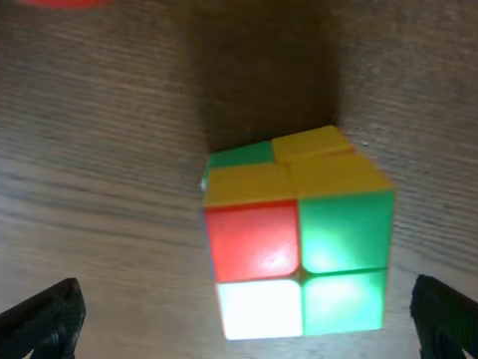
[INFO] the colour cube at pixel [300, 194] left-right relation to gripper: Right.
[INFO] the colour cube at pixel [300, 194] up/down from approach axis (gripper frame): Up 3.2cm.
